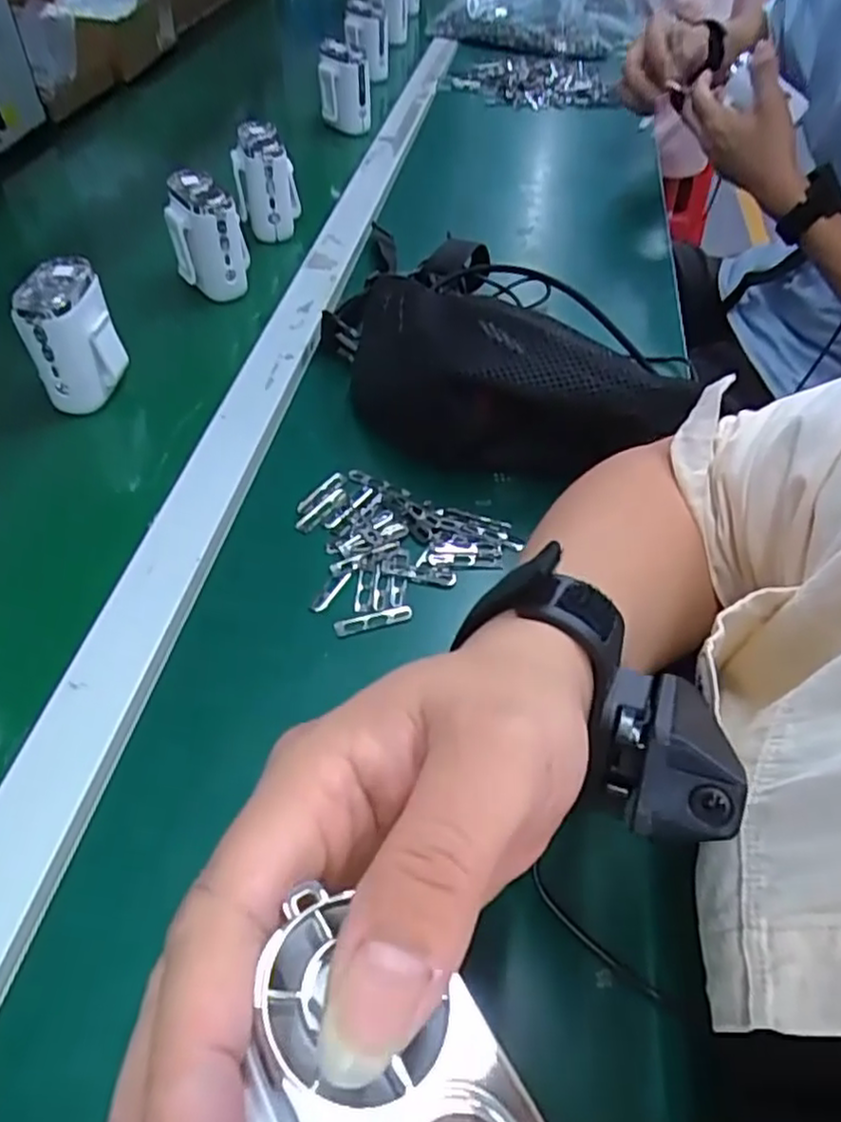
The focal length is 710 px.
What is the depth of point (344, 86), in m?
0.839
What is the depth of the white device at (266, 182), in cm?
66.3
